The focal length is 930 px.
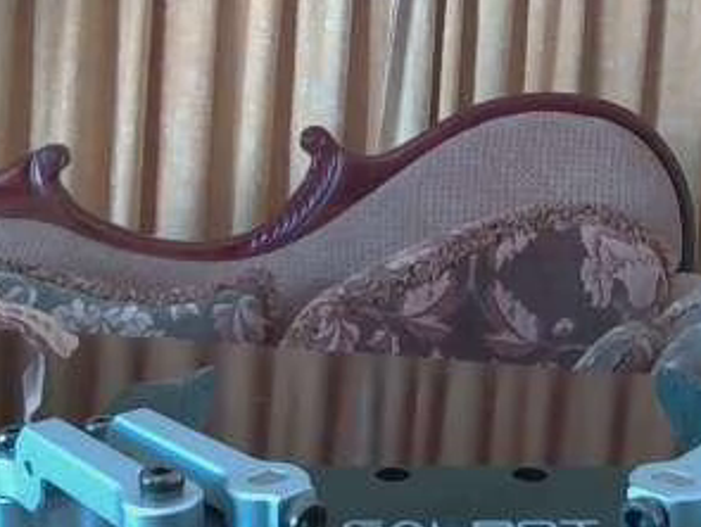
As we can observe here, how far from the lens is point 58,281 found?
5.907 feet

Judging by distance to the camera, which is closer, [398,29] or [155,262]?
[155,262]

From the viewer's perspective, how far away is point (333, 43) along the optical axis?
240.3cm

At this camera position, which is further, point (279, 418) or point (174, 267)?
point (174, 267)

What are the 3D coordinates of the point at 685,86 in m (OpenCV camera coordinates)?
(0.903, -0.477, 2.428)

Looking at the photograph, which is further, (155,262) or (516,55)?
(516,55)

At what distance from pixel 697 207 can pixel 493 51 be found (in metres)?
0.698

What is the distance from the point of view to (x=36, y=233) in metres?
1.948

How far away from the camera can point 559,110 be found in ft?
6.278

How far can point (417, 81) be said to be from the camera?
2.434m

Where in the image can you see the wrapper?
[1,307]

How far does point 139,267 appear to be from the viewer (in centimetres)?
191.6

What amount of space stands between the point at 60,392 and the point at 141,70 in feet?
6.473

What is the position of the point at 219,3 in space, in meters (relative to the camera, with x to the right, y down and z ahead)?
(-0.345, -0.692, 2.424)

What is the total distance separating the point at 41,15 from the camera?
8.101ft

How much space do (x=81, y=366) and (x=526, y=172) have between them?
1.333m

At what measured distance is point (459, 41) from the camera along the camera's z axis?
2.441 m

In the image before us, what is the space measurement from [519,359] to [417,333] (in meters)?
0.188
